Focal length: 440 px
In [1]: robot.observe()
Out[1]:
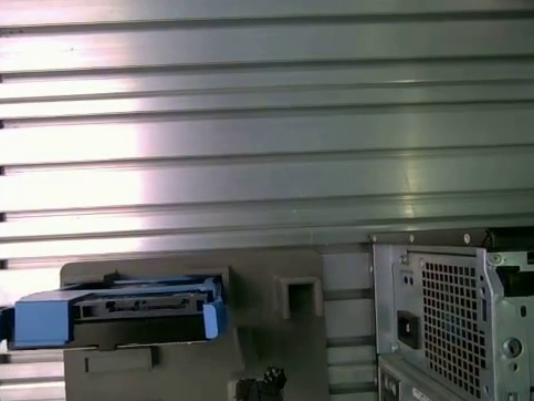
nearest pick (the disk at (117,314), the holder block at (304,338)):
The disk
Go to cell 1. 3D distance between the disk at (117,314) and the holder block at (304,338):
19.7 cm
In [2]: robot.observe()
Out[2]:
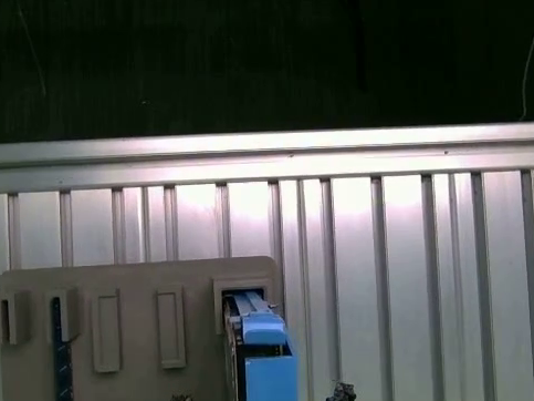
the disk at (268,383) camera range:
16.9 cm
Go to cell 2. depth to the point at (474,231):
35.1 cm
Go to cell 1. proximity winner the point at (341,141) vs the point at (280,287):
The point at (280,287)
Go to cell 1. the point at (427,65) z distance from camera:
40.0 cm
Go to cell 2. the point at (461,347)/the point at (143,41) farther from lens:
The point at (143,41)
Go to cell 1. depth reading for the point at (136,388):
34.0 cm
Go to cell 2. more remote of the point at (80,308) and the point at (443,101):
The point at (443,101)
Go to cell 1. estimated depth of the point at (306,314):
36.5 cm
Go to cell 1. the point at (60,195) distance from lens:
35.9 cm
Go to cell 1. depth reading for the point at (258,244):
37.1 cm
